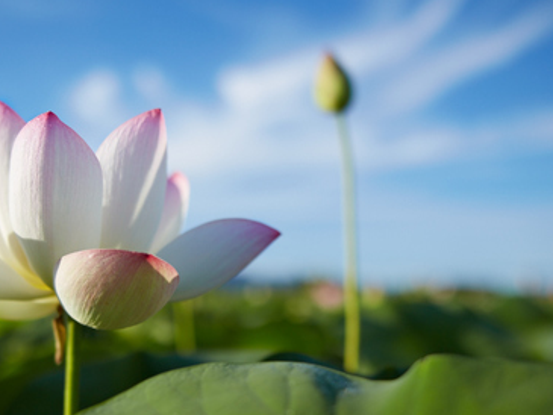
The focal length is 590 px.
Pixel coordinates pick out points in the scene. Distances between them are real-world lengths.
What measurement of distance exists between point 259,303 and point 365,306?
1.73 metres

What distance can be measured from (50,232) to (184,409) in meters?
0.15

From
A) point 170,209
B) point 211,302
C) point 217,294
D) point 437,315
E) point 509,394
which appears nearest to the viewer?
point 509,394

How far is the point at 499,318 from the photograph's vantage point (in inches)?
99.3

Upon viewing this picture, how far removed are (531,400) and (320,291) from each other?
281 centimetres

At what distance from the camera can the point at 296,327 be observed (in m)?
1.37

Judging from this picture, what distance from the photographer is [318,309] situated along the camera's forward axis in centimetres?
310

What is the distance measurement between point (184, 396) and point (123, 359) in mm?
270

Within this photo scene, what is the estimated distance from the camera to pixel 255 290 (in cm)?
507

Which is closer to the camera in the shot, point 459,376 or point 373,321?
point 459,376

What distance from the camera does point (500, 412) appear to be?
278mm

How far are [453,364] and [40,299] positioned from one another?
11.4 inches

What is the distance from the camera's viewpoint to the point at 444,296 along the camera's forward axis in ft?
12.6

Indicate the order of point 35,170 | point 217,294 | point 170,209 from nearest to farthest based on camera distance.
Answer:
point 35,170
point 170,209
point 217,294

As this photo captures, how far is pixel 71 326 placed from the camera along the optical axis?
15.7 inches

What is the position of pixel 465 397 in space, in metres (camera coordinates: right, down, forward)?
(0.09, 0.09, 0.29)

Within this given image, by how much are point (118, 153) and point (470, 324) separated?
57.9 inches

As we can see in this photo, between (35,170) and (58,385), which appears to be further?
(58,385)

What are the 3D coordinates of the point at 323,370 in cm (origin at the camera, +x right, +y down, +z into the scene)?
(3, 10, 34)

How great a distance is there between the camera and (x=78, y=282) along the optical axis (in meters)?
0.34

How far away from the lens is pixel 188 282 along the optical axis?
0.41m

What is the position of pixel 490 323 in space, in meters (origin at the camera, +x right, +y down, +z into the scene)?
(0.61, 0.34, 1.73)
